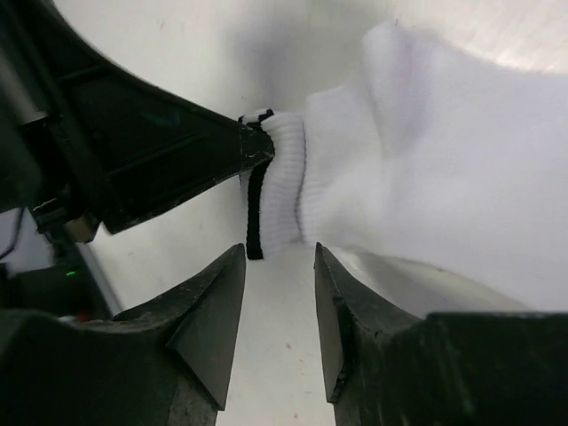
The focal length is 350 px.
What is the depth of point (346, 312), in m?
0.078
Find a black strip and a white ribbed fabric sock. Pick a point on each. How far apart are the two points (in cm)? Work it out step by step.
Black strip: at (257, 177), depth ~ 18.3 cm
White ribbed fabric sock: at (437, 153), depth ~ 14.2 cm
Gap in the image plane ~ 7.7 cm
Depth gap = 18.3 - 14.2 = 4.1 cm
Straight-line distance = sqrt(gap in the image plane**2 + depth gap**2) = sqrt(7.7**2 + 4.1**2) = 8.7 cm
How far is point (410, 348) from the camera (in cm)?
3.8
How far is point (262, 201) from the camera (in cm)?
17.8
